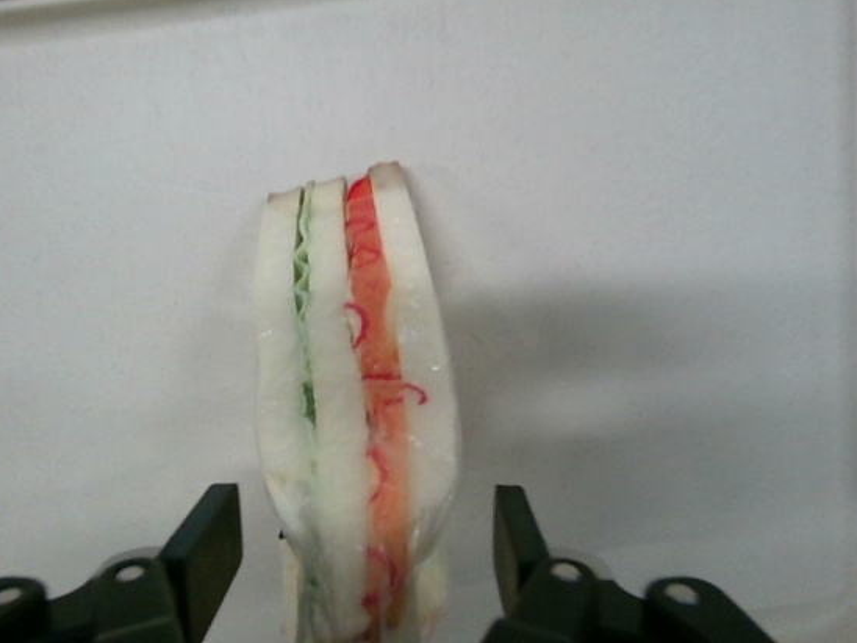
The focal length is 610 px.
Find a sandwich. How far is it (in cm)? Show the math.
Location: (357, 399)
Edges: (259, 438), (459, 413)
Apparent span = √((459 - 259)² + (438 - 413)²) = 202 px
True span ≈ 4.7 cm
Depth = focal length × true span / apparent span = 610 × 4.7 / 202 = 14.2 cm
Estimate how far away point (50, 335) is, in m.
0.213
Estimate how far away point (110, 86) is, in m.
0.201
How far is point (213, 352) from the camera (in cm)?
21.5
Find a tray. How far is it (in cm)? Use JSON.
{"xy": [662, 243], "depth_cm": 21.2}
